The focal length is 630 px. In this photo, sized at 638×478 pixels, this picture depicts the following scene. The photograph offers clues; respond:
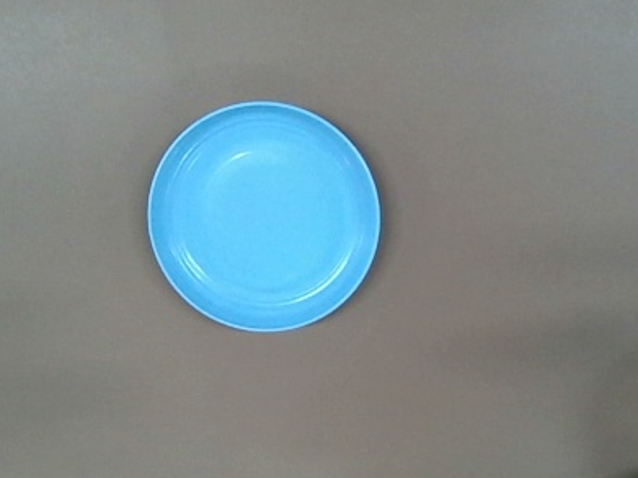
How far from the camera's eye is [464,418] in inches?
23.25

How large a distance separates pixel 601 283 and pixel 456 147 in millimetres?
181

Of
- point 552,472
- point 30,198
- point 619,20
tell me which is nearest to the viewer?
point 619,20

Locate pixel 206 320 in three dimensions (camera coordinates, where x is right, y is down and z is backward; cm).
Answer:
(-10.4, 7.6, -57.9)

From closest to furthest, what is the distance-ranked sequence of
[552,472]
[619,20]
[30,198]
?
[619,20], [30,198], [552,472]

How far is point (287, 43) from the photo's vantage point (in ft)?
1.751

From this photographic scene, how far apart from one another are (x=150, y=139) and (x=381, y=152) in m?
0.199

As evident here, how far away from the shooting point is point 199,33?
0.534 m

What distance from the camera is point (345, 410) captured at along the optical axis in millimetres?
592

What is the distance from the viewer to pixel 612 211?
55.2 cm

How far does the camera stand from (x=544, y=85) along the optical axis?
21.04 inches

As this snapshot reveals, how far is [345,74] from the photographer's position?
21.14 inches

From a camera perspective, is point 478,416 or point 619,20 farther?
point 478,416

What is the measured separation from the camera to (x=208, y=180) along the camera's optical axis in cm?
54.9

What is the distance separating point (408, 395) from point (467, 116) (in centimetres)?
25.9

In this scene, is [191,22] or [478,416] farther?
[478,416]

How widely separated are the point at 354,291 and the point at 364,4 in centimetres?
24.4

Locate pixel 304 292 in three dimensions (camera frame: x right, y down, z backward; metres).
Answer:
(-0.013, 0.049, -0.564)

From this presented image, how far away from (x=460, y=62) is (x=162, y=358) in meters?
0.374

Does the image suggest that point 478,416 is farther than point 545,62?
Yes

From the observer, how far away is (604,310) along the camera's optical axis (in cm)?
56.8

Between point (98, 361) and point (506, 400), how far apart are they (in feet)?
1.267

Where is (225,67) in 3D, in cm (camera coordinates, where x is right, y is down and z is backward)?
(-7.8, -14.3, -53.9)
